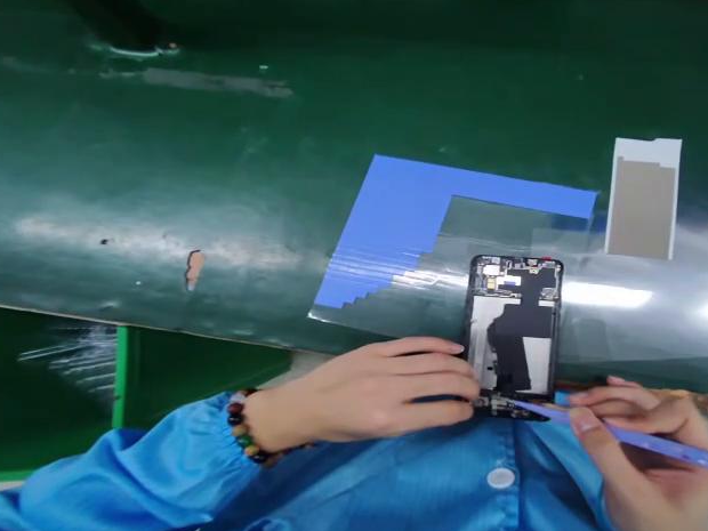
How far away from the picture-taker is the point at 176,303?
0.345 metres

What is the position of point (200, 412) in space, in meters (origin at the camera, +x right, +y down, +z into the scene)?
(-0.109, 0.141, 0.278)

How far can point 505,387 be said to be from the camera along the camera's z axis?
0.848 ft

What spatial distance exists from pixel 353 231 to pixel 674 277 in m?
0.275

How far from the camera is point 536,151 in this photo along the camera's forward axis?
0.298m

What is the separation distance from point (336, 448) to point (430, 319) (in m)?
0.199

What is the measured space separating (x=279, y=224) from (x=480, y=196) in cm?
18.1

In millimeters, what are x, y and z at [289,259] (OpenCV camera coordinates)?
(-54, -6, 327)

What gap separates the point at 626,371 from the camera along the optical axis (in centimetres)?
24.3

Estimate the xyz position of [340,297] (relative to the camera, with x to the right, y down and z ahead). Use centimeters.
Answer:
(-1.0, 3.6, 30.9)

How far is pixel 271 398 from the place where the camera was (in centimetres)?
27.4

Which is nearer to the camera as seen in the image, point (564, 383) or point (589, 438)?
point (589, 438)

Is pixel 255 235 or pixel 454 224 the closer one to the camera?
pixel 454 224

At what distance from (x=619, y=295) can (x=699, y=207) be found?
0.121 meters

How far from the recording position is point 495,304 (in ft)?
0.896

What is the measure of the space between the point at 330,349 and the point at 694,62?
0.472 metres

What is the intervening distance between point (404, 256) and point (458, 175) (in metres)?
0.108

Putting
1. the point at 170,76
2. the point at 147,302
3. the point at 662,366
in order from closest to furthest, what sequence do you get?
the point at 662,366, the point at 147,302, the point at 170,76

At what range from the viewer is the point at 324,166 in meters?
0.337

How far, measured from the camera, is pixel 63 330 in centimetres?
75.0

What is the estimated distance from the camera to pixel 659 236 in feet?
0.837

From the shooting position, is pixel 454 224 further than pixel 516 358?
Yes

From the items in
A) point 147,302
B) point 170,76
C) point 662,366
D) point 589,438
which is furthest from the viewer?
point 170,76
